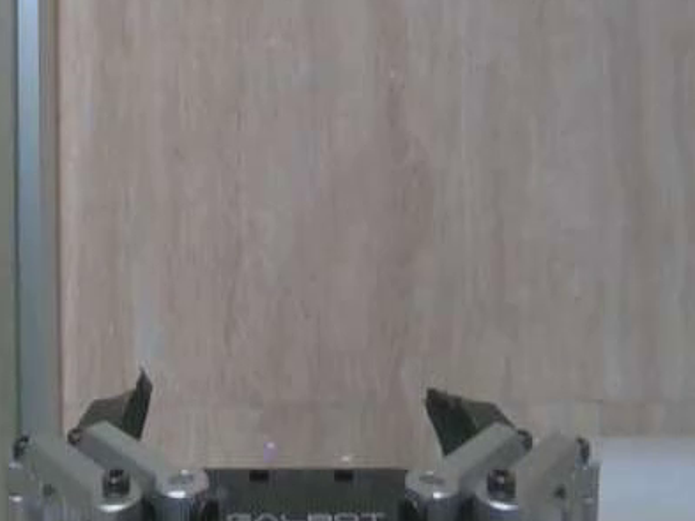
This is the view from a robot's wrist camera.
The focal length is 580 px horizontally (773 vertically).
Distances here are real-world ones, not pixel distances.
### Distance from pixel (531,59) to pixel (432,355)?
The segment joining pixel (432,355) and pixel (531,59) has a length of 25.4 centimeters.

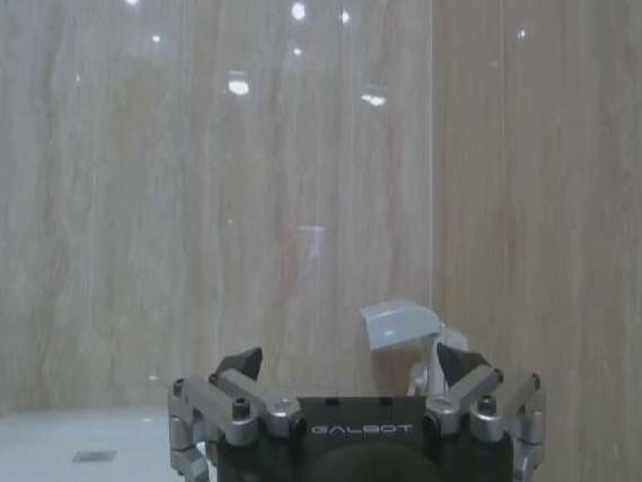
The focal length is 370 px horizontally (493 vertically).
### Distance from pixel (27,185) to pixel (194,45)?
The segment joining pixel (194,45) and pixel (27,185) has a length of 33.3 centimeters.

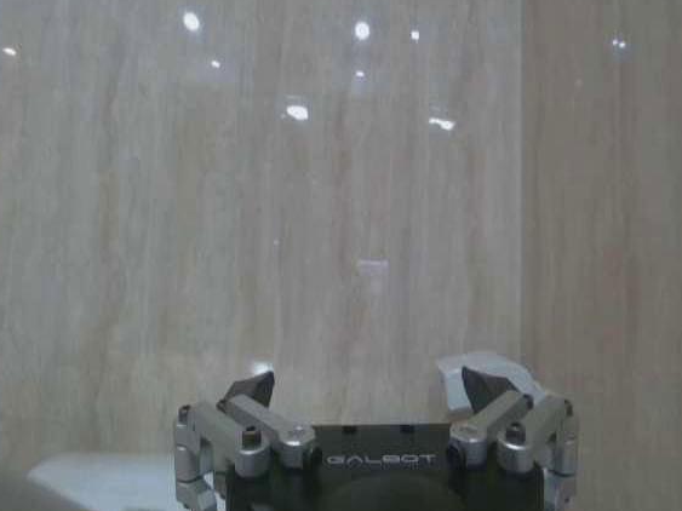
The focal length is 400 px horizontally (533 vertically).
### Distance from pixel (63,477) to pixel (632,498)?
The segment joining pixel (632,498) and pixel (63,477) has a length of 59.8 centimeters.

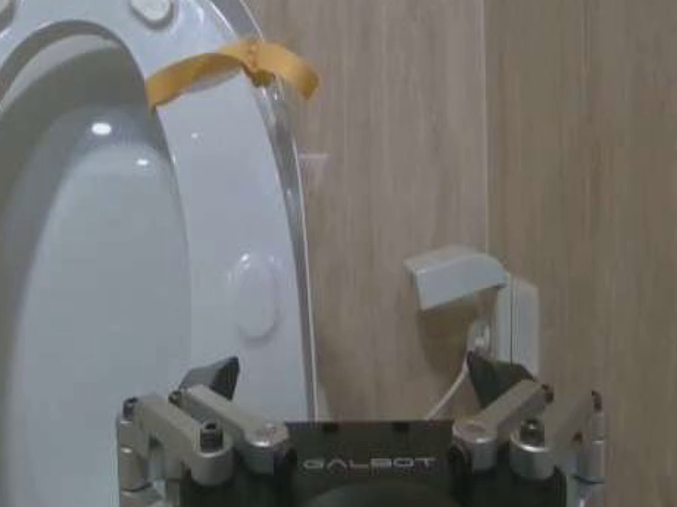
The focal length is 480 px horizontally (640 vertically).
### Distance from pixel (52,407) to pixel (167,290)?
The segment joining pixel (167,290) and pixel (52,407) has a length of 11.4 centimeters.

